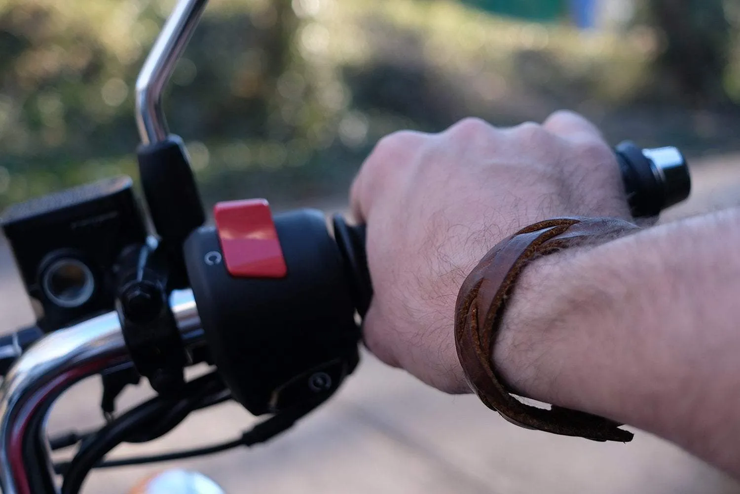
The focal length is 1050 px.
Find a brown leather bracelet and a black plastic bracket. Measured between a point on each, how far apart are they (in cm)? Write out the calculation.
Brown leather bracelet: at (491, 313), depth ≈ 34.2 cm
Black plastic bracket: at (150, 319), depth ≈ 37.1 cm
Offset in the image plane ≈ 11.7 cm
Depth offset = 37.1 - 34.2 = 2.9 cm
Total distance = √(offset in the image plane² + depth offset²) = √(11.7² + 2.9²) = 12.1 cm
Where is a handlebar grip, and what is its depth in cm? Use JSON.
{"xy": [639, 179], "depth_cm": 40.9}
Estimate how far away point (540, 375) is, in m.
0.335
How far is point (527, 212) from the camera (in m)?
0.379
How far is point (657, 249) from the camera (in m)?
0.320
